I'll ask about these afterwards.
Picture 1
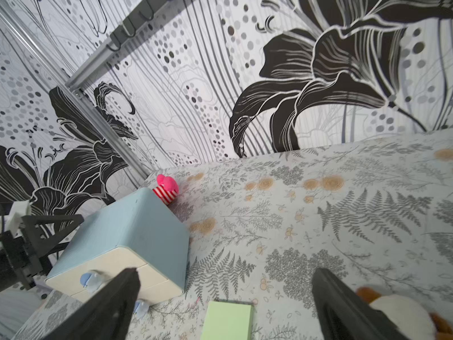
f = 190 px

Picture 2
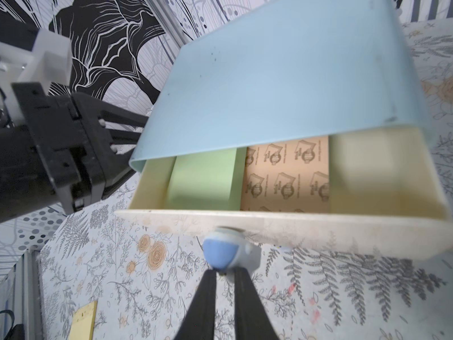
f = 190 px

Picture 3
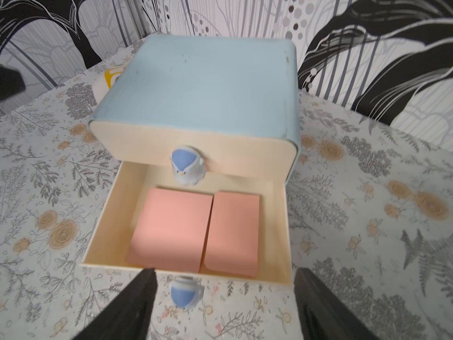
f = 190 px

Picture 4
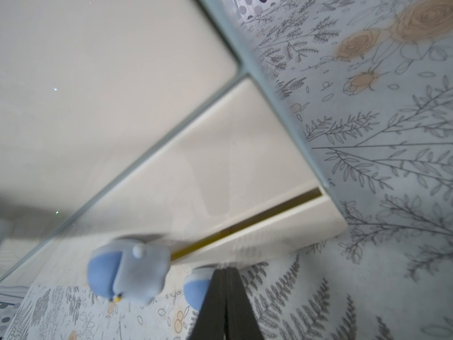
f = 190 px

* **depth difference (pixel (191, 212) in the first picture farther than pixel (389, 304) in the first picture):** 12.9 inches
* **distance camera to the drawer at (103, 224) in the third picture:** 6.9 inches
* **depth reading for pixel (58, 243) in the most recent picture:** 3.1 inches
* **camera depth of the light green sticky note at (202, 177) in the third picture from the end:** 5.7 inches
